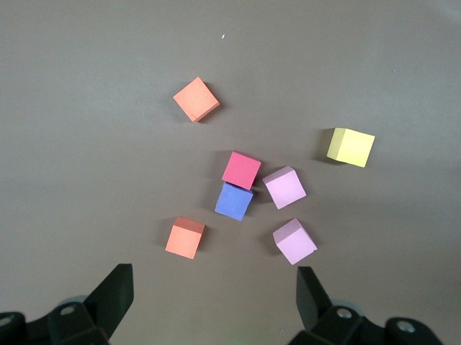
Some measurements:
> If you read the image row by row starting at the bottom edge, which of the pink block located at x=293, y=241 or the pink cube located at x=242, y=168 comes up first?
the pink block
> Tearing strips off a print of this image starting at its top, which of the pink block located at x=293, y=241 or the pink cube located at x=242, y=168 is torn away first?
the pink cube
